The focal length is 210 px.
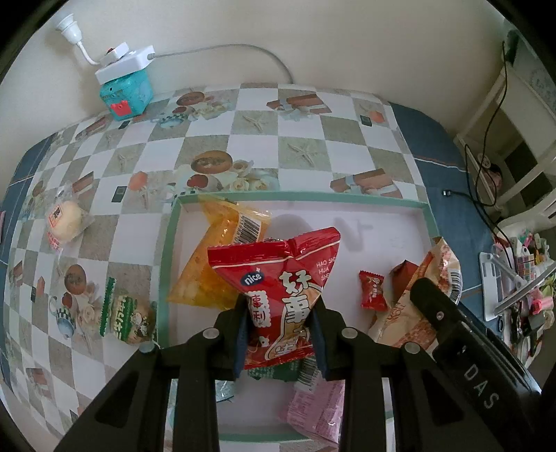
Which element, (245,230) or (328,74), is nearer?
(245,230)

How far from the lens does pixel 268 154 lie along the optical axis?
0.840 feet

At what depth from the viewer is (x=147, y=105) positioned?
0.29 metres

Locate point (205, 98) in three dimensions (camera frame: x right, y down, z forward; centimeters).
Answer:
(-12.5, -24.4, 29.7)

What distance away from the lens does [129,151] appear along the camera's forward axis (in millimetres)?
251

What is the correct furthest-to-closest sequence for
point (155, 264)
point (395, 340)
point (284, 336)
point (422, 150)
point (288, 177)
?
point (422, 150) > point (288, 177) > point (155, 264) > point (395, 340) > point (284, 336)

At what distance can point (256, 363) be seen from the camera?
0.334 feet

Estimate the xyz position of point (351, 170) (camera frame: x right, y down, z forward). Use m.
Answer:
(0.097, -0.089, 0.256)

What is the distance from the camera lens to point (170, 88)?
0.999 ft

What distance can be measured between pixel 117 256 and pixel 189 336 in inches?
5.00

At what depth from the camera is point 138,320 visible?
157 mm

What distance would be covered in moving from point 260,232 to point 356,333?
13.0 centimetres

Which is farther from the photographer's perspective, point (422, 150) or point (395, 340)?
point (422, 150)

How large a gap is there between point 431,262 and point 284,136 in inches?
9.34

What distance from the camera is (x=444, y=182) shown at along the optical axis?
0.896ft

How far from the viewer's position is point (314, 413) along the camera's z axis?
125 millimetres

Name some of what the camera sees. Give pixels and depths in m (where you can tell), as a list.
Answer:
- red peanut bag (278, 278): 0.101 m
- yellow bag (209, 264)
- green-rimmed tray (169, 243): 0.183 m

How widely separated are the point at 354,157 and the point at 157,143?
28.4 cm
